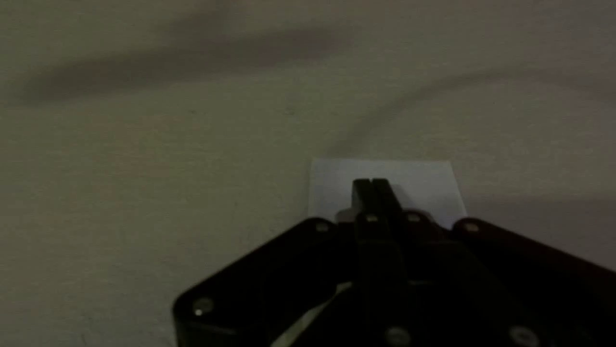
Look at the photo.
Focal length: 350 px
3D dist the point at (x=66, y=70) to the point at (x=39, y=114):
52 mm.
camera range to the point at (x=230, y=145):
213 mm.
the point at (x=539, y=59) camera depth:
269 mm.
lens-to-point at (x=66, y=70) distance:
264 mm.
the point at (x=39, y=114) z distance from camera:
231 mm.
line length the point at (x=53, y=198) to the point at (x=230, y=145):
97 mm.
